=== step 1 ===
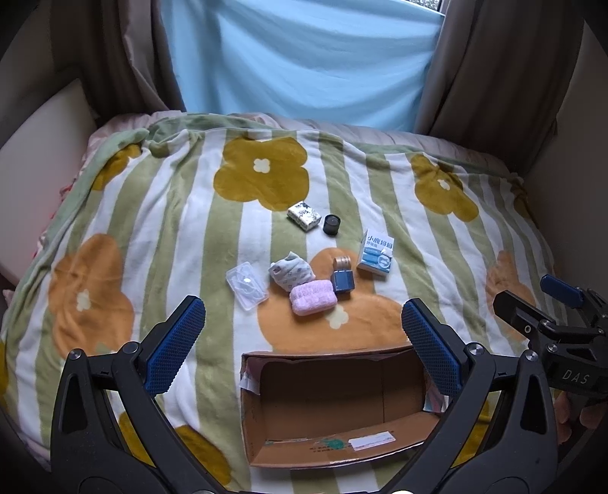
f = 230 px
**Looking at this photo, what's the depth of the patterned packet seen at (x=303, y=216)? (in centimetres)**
about 50.6 cm

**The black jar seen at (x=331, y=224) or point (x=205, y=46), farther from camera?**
point (x=205, y=46)

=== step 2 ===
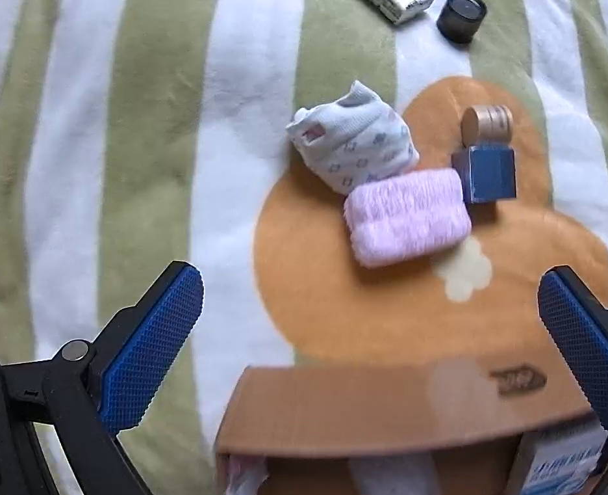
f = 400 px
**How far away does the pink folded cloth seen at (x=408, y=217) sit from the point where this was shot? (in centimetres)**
about 23.9 cm

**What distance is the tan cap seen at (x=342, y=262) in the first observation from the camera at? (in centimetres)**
about 44.8 cm

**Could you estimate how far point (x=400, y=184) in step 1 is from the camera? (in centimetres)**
about 63.7 cm

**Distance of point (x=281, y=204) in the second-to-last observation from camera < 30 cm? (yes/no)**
no

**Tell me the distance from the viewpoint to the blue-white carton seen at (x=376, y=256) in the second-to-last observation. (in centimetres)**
about 46.6 cm

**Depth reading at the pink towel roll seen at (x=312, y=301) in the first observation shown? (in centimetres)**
about 39.4 cm

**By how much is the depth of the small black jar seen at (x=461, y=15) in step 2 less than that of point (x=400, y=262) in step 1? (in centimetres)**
24.3 cm

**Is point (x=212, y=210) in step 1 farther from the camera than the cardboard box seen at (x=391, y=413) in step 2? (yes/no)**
yes

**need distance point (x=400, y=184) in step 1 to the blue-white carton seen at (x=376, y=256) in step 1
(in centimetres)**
about 28.7 cm

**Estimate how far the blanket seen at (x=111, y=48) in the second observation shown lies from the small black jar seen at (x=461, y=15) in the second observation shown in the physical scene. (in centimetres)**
about 26.8 cm

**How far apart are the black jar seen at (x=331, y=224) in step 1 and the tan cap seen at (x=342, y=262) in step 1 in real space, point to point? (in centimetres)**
about 9.4 cm

